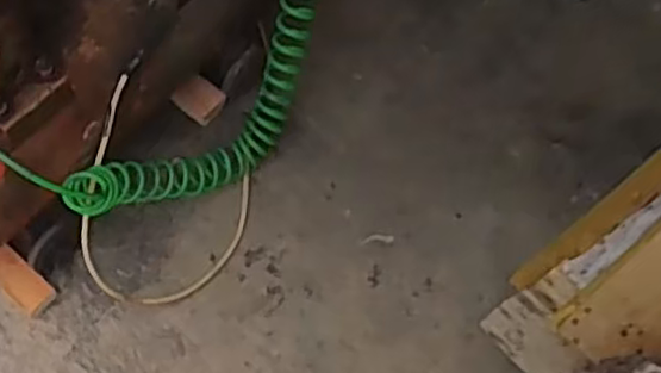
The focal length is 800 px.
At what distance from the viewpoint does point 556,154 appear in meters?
1.406

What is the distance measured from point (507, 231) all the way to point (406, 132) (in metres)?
0.222

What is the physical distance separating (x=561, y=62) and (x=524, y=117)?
125 millimetres

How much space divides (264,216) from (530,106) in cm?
47.4

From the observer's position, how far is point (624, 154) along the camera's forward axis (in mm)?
1428

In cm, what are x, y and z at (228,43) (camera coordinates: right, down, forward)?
(-16.1, -21.9, 126.7)

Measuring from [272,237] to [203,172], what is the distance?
15.1 centimetres

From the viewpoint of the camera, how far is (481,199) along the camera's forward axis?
1.354 m

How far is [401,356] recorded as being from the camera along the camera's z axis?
1.220m

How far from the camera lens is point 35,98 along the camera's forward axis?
0.946m

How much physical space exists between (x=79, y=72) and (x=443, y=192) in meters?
0.621

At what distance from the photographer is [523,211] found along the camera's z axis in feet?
4.485

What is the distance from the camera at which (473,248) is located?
4.330 ft

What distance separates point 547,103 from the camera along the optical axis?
4.741 feet

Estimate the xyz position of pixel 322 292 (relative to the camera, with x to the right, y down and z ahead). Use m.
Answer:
(-0.015, 0.163, 1.252)

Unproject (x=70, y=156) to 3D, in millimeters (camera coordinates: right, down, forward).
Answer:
(-337, -42, 1018)

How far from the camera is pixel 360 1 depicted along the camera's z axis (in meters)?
1.424

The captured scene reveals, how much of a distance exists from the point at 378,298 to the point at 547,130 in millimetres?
403
